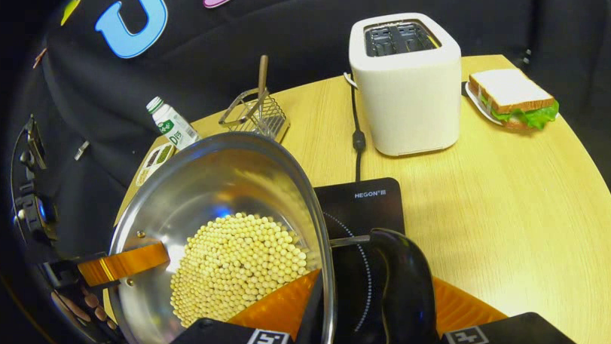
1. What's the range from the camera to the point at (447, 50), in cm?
about 17.6 cm
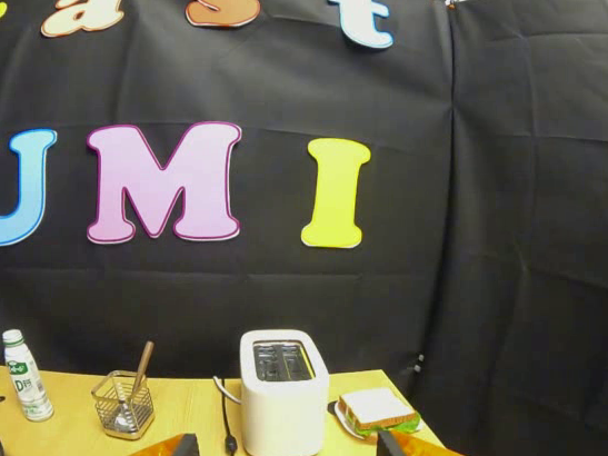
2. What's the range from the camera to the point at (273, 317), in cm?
about 88.4 cm
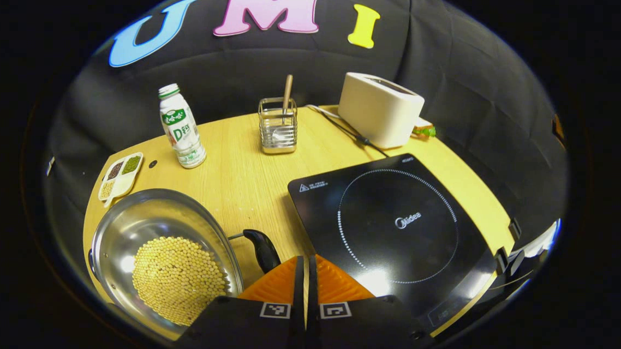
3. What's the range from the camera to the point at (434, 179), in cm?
about 26.0 cm
